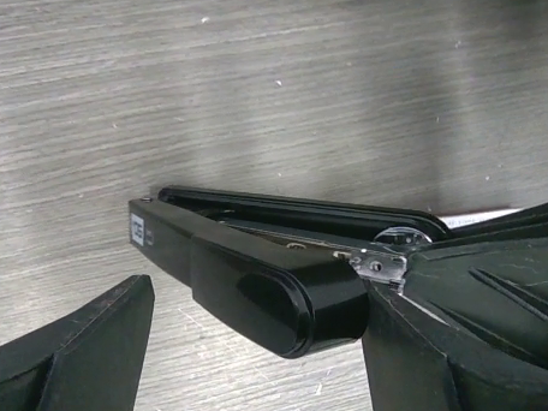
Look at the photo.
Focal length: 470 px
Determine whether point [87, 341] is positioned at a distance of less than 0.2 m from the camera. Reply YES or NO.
YES
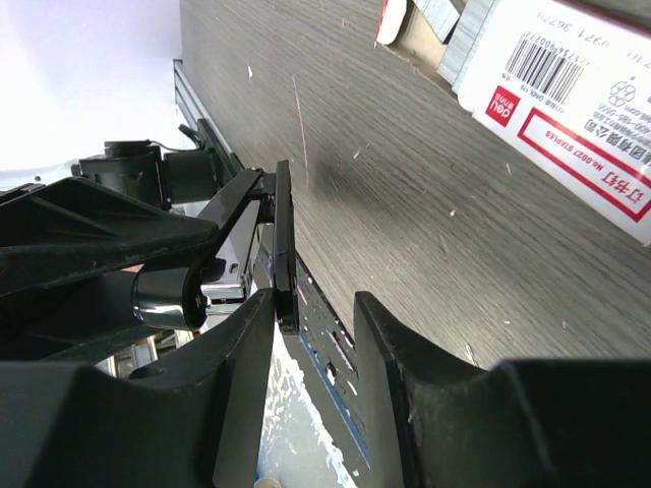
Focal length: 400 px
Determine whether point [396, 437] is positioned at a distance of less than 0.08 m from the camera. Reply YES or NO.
YES
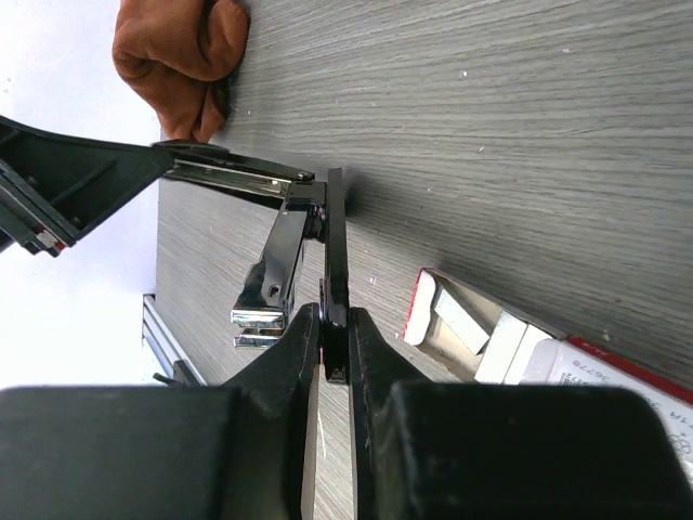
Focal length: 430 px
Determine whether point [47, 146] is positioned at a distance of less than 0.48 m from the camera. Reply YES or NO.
YES
